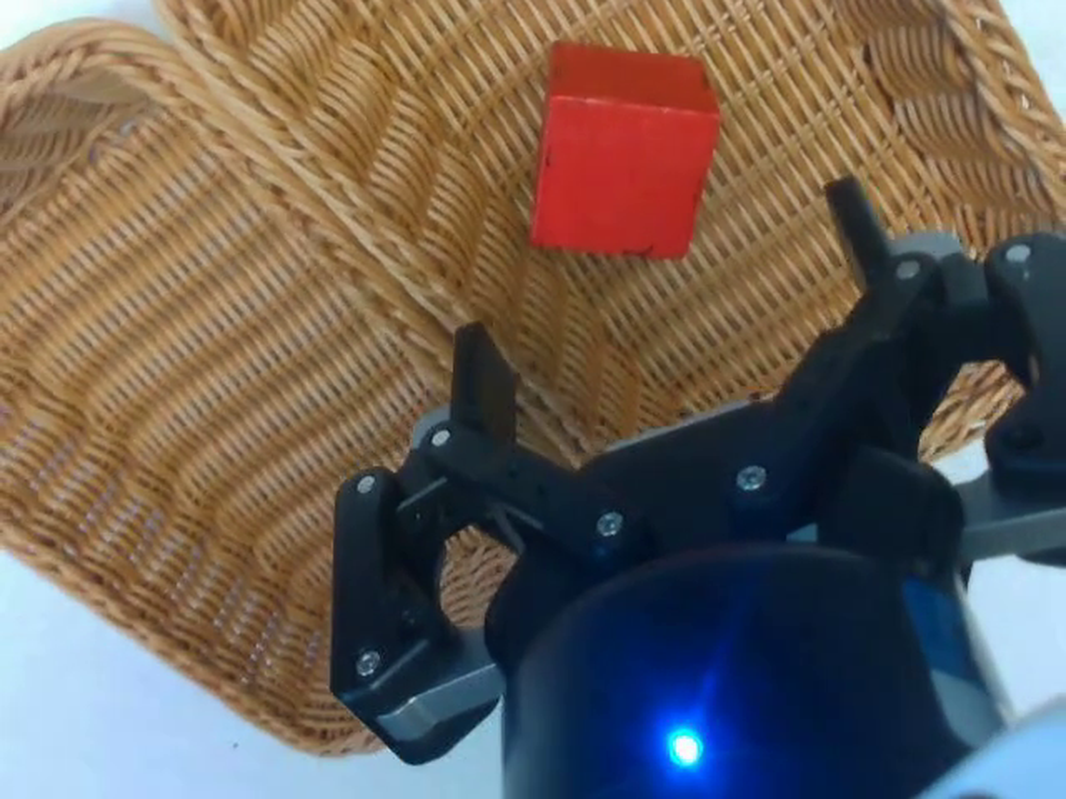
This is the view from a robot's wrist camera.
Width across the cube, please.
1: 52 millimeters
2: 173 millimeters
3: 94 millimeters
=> 1: 52 millimeters
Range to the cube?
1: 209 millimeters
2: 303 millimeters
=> 2: 303 millimeters
